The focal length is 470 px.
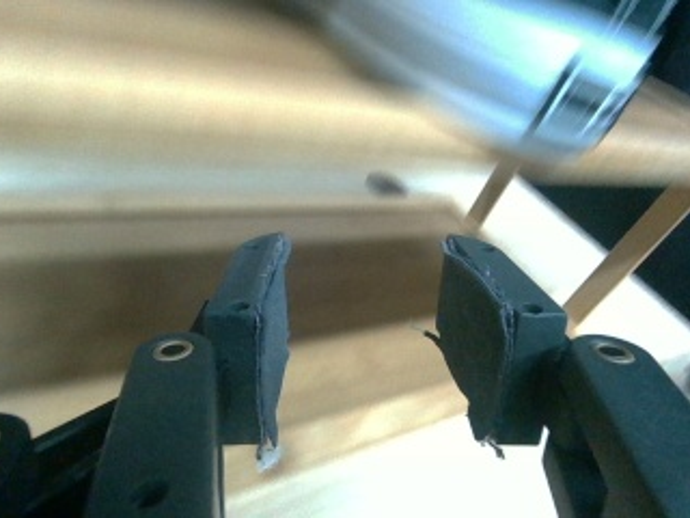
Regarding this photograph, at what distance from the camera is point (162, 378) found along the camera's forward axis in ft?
0.207

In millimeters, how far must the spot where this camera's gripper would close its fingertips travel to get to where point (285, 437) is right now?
156

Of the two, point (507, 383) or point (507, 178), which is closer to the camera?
point (507, 383)

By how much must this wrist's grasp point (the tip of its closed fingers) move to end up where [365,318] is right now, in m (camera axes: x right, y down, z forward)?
(0.010, 0.036, 0.222)

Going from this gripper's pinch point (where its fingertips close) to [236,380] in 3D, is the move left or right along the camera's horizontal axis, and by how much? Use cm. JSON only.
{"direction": "left", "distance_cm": 2.2}

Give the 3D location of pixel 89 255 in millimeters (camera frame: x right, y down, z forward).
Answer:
(-162, -2, 287)

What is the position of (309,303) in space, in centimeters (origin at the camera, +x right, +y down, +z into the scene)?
(-2.5, 3.1, 32.6)

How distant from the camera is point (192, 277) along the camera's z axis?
12.02 inches

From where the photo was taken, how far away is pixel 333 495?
23.4 cm

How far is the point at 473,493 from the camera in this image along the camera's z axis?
0.867ft

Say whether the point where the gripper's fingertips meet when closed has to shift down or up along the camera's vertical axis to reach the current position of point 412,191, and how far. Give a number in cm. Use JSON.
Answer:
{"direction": "up", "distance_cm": 8.2}

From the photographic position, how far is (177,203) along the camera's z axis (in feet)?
1.154

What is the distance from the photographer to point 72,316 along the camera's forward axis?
251mm

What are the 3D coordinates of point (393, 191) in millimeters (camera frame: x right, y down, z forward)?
(52, -73, 508)

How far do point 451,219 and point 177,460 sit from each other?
0.464 metres

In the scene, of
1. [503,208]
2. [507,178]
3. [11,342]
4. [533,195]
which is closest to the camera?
[11,342]

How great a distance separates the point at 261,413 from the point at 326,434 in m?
0.182

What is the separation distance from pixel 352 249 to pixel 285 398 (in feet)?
0.528

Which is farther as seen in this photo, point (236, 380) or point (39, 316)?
point (39, 316)

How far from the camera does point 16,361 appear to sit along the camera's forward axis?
221mm

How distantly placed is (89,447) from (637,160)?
22.8 centimetres

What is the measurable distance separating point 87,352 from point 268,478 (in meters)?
0.115

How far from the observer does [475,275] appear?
89mm

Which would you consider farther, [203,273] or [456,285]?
[203,273]

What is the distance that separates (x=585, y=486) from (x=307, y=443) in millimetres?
191

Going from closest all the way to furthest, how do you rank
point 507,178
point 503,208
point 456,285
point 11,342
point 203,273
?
point 456,285, point 11,342, point 203,273, point 507,178, point 503,208

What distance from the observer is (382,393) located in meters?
0.289
